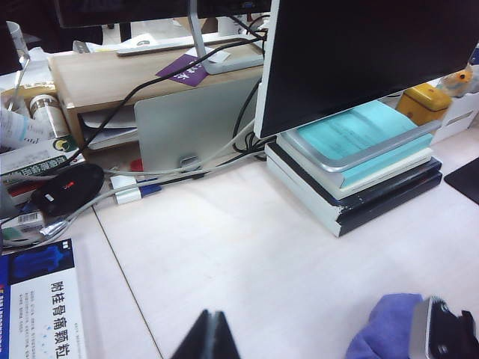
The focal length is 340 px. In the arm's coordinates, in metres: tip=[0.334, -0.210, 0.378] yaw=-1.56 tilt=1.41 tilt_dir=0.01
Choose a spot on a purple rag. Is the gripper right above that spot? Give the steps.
Purple rag: pixel (383, 339)
Going straight down, the gripper lands: below the image
Error right in the image ≈ 0.179 m
Error up in the image ≈ 0.146 m
Image right, in the arm's axes = (cos(yaw), sin(yaw)) = (cos(-1.56), sin(-1.56)) = (0.011, -1.000)
Image up, in the arm's axes = (-sin(yaw), cos(yaw)) = (1.000, 0.011)
Move = error right × image right + error up × image up = 0.179 × (0.011, -1.000) + 0.146 × (1.000, 0.011) = (0.148, -0.177) m
New position = tip + move = (0.334, -0.210) + (0.148, -0.177) = (0.482, -0.387) m
Length of the move = √(0.148² + (-0.177)²) = 0.231 m
Lined up (within 0.02 m)? 0.231 ≥ 0.02, so no
